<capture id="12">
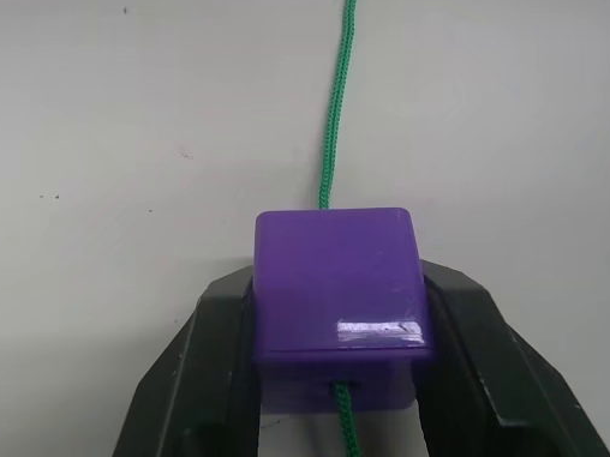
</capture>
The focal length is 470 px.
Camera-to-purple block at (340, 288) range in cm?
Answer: About 7.8 centimeters
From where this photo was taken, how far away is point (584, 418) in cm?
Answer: About 6.2 centimeters
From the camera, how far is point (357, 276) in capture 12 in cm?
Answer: About 7.9 centimeters
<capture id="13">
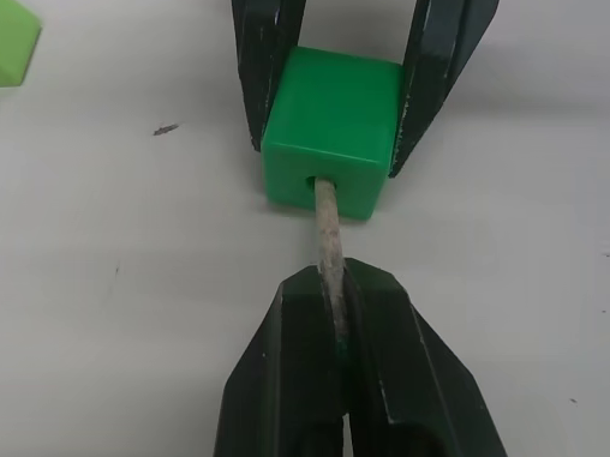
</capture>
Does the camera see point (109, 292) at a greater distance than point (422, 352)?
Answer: Yep
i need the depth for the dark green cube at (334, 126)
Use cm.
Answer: About 11.0 centimeters
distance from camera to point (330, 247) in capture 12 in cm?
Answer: About 8.3 centimeters
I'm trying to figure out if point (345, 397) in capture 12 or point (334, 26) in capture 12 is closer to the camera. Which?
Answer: Point (345, 397) in capture 12
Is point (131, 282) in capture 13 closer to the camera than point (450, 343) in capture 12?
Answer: Nope
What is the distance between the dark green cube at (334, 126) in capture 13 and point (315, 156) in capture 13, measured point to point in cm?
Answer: About 0.9 centimeters
